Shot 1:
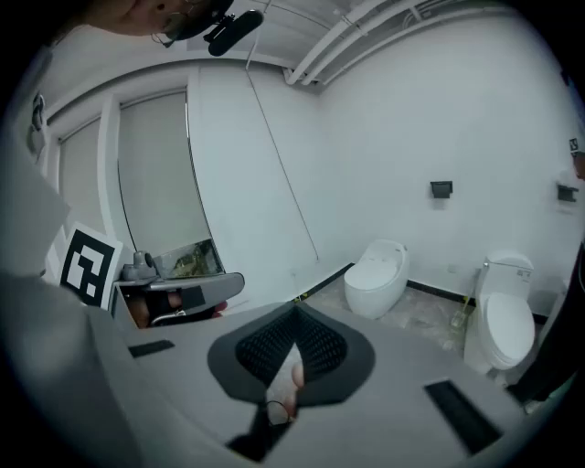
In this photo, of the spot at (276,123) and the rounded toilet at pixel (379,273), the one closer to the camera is the rounded toilet at pixel (379,273).
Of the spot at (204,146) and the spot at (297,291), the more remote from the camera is the spot at (297,291).
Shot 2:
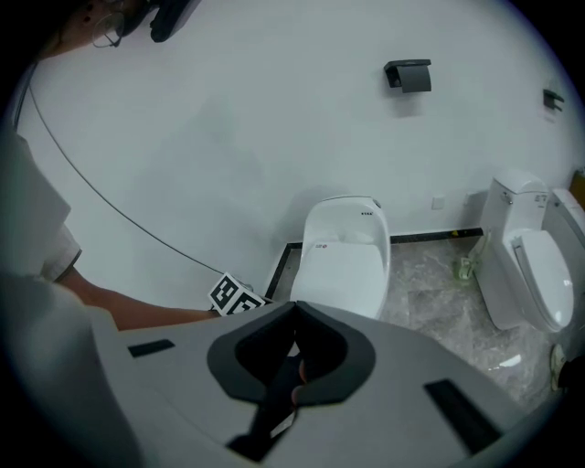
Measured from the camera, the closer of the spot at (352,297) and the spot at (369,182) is the spot at (352,297).
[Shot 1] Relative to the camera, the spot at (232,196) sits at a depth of 105 centimeters.
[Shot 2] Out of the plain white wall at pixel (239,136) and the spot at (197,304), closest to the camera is the spot at (197,304).
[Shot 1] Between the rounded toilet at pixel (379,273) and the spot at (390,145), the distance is 116 centimeters.
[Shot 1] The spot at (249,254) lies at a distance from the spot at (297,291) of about 70 centimeters.
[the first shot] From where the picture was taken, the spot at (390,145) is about 100 centimeters away.
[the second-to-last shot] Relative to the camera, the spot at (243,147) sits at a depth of 104 centimeters.
